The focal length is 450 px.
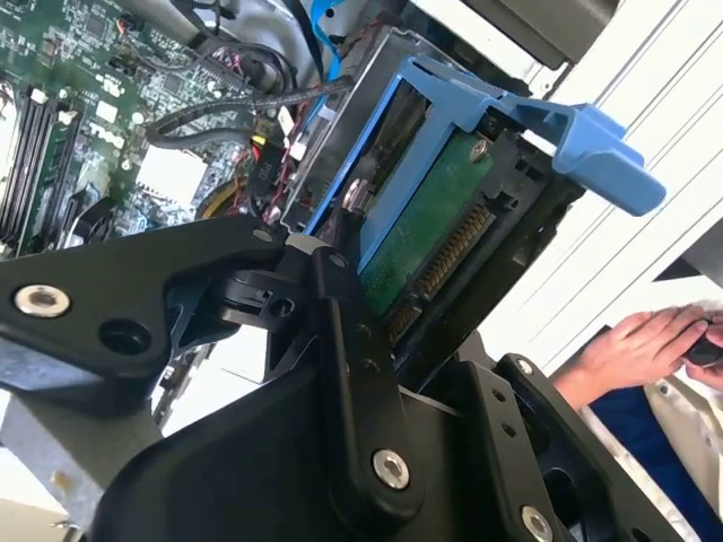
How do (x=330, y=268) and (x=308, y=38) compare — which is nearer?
(x=330, y=268)

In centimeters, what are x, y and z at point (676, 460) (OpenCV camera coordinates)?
(50.0, 30.2, 69.9)

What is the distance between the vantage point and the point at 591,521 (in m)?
0.088

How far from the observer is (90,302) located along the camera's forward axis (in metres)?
0.069

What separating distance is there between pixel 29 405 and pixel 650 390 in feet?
2.895

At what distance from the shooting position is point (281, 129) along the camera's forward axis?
320 millimetres

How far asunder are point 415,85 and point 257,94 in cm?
21.3

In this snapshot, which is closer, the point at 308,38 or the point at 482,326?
the point at 308,38

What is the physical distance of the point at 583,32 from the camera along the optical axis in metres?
0.184

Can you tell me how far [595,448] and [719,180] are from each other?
1.348 ft

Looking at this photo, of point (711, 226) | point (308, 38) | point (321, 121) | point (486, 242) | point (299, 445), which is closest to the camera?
point (299, 445)

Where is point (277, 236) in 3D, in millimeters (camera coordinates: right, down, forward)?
(-21, -8, 112)

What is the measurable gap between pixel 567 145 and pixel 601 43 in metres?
0.326

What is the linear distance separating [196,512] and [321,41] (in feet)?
0.722

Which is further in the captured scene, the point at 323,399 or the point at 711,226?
the point at 711,226

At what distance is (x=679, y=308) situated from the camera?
0.580 meters

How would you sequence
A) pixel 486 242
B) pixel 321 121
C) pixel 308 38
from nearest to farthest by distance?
pixel 486 242
pixel 308 38
pixel 321 121

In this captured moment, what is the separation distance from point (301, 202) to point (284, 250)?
133 millimetres

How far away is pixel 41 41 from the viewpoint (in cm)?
31.5

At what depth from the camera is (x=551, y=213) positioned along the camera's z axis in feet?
0.305

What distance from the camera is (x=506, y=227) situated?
0.097m

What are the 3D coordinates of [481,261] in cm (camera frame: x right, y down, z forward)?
(2.8, -0.2, 10.1)

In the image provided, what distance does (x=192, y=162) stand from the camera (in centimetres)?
35.5
